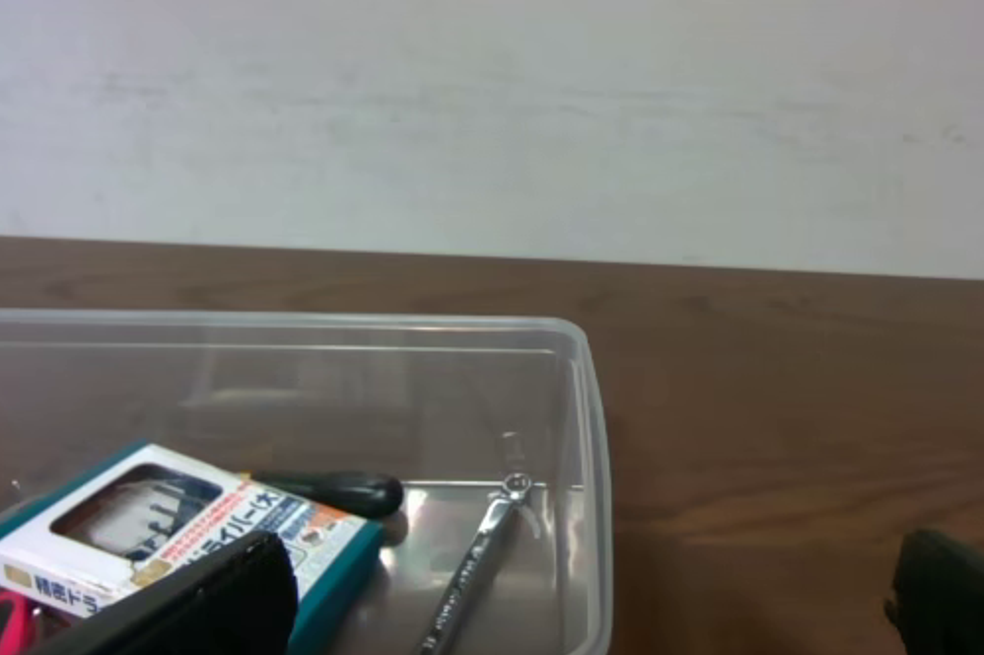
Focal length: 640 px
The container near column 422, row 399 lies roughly 236 mm from the fingertips.
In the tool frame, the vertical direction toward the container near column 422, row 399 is down.
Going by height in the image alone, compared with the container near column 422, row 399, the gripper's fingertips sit lower.
